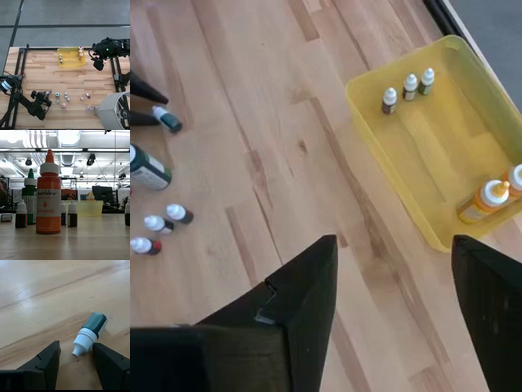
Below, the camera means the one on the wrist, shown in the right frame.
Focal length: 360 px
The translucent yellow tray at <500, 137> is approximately 20.2 cm in width.
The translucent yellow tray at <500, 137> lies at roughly 51.2 cm from the camera.
